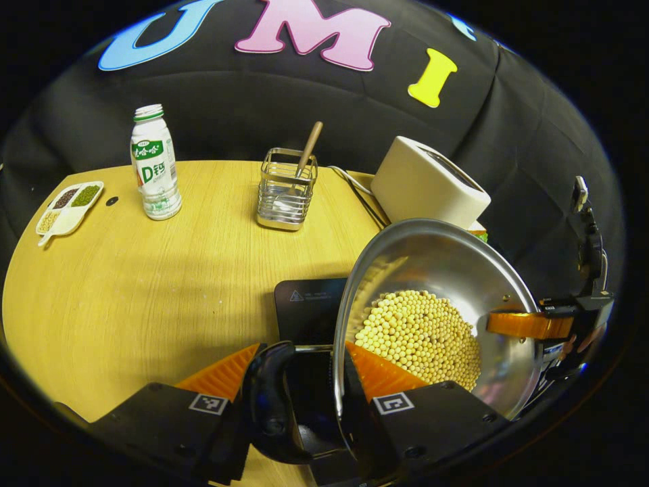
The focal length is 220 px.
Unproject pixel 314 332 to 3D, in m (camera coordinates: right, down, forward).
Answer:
(-0.007, 0.088, 0.175)

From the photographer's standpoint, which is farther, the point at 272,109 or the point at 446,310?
the point at 272,109

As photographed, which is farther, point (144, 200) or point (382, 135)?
point (382, 135)

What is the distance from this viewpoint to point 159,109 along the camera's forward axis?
0.156 meters

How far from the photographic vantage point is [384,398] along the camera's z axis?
2.58 inches

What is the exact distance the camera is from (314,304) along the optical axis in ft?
0.638

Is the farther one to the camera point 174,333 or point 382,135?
point 382,135

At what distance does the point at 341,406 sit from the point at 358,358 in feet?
0.131

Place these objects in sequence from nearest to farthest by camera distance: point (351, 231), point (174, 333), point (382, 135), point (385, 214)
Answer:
point (174, 333) < point (351, 231) < point (385, 214) < point (382, 135)

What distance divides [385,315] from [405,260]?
0.069 m

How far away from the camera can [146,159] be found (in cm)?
18.4

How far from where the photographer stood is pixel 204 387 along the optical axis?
0.067m

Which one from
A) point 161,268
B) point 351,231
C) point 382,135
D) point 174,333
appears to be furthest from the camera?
point 382,135

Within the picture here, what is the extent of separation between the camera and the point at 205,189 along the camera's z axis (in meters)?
0.345

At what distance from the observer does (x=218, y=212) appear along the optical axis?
12.41 inches

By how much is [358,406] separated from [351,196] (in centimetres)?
42.5

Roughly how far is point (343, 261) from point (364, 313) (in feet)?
0.429

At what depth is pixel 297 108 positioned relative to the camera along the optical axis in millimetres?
460

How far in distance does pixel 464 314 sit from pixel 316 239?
0.252m

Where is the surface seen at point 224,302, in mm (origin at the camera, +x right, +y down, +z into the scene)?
(-113, 76, 220)

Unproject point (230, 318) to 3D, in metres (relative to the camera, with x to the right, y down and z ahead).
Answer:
(-0.101, 0.095, 0.209)

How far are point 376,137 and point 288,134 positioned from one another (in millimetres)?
281

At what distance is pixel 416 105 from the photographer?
0.528 meters
